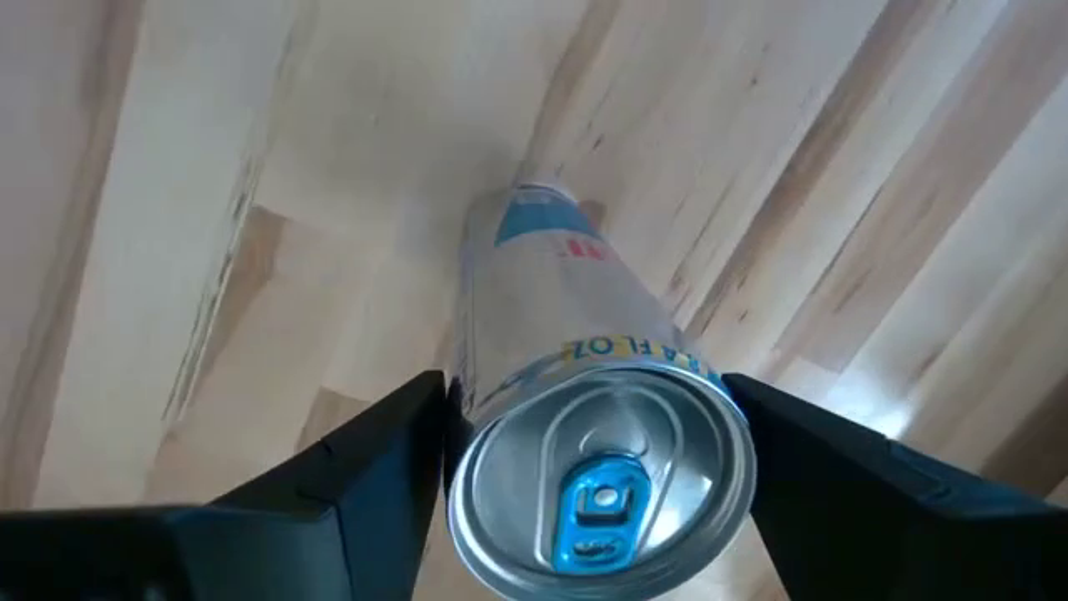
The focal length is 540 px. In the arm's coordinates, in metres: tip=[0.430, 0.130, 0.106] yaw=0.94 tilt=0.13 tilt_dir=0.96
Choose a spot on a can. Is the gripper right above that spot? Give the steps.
Can: at (603, 484)
Where the gripper would land: (596, 395)
Gap right in the image ≈ -0.003 m
Gap up in the image ≈ -0.004 m
Image right, in the arm's axes = (cos(yaw), sin(yaw)) = (cos(0.94), sin(0.94)) = (0.590, 0.808)
Image up, in the arm's axes = (-sin(yaw), cos(yaw)) = (-0.808, 0.590)
Move = gap right × image right + gap up × image up = -0.003 × (0.590, 0.808) + (-0.004) × (-0.808, 0.590) = (0.001, -0.005) m
Goal = tip + move = (0.430, 0.130) + (0.001, -0.005) = (0.431, 0.125) m
Length of the move = √(0.001² + (-0.005)²) = 0.005 m
Lined up (within 0.02 m)? 0.005 < 0.02, so yes
